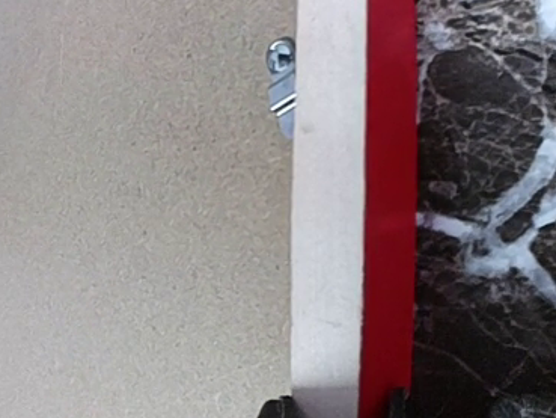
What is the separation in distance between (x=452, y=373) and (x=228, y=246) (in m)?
0.06

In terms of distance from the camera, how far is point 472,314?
0.09 m

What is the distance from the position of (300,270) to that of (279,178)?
0.087 feet

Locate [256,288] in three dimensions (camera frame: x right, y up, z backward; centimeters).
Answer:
(-0.5, -1.8, -11.8)

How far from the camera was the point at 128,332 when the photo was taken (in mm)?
153

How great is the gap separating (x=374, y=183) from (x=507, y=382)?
46mm

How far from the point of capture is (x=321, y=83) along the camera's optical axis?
91 mm

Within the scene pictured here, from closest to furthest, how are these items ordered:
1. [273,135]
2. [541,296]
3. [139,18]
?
[541,296]
[273,135]
[139,18]

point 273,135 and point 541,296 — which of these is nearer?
point 541,296

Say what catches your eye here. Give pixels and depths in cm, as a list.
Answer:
- rail (332, 97): 9.0 cm
- backing board (128, 172): 15.3 cm

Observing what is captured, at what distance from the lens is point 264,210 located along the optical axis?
11.7cm

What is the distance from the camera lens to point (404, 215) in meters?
0.10

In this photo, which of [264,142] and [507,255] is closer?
[507,255]

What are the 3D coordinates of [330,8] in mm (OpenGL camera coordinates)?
(9, 37, -90)

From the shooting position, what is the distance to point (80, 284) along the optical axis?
174 millimetres

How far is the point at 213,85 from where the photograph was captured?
12.8 cm

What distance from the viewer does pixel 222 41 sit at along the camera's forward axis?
0.13 metres

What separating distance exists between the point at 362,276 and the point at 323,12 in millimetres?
49
